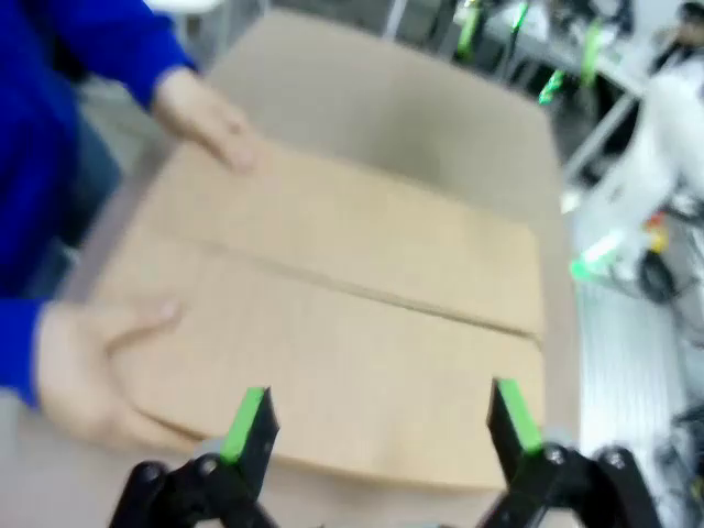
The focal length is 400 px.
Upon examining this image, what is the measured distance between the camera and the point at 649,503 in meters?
0.062

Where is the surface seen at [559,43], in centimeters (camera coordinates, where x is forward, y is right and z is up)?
(138.0, 90.4, 98.8)

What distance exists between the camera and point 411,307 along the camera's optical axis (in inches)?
11.99

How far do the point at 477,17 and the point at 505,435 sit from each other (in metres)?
0.283

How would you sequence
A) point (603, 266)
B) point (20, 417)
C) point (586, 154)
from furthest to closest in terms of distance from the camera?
point (586, 154), point (603, 266), point (20, 417)

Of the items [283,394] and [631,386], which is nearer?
[283,394]

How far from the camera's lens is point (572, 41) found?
147.6 centimetres

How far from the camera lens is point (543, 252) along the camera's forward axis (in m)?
0.514

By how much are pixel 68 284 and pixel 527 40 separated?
1.650 m

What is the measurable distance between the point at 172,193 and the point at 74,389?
0.579 feet

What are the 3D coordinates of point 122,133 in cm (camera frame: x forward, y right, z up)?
(152.8, -103.6, 61.6)

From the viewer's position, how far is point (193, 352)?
0.249m

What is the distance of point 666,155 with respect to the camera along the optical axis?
511 mm

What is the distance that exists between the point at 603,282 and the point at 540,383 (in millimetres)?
544

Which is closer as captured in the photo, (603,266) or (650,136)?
(650,136)

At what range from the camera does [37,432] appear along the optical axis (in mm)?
267

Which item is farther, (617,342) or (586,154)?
(586,154)

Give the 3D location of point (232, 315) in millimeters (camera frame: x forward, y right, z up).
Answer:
(269, -83, -31)

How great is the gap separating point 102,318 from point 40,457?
188 mm

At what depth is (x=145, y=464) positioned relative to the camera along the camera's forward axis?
0.300 feet

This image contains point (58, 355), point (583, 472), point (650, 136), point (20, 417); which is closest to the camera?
point (583, 472)

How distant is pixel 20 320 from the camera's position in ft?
0.668

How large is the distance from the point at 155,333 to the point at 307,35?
2.047ft
